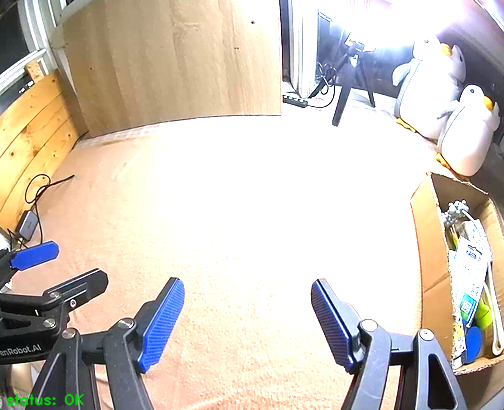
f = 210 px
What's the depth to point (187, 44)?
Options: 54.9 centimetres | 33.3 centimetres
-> 33.3 centimetres
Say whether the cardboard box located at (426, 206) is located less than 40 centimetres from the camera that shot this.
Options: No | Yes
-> Yes
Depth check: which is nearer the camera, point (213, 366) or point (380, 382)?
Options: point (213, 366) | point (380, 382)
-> point (380, 382)
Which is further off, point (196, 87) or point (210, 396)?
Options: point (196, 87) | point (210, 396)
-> point (196, 87)
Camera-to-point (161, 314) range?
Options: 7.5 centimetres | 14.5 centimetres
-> 7.5 centimetres
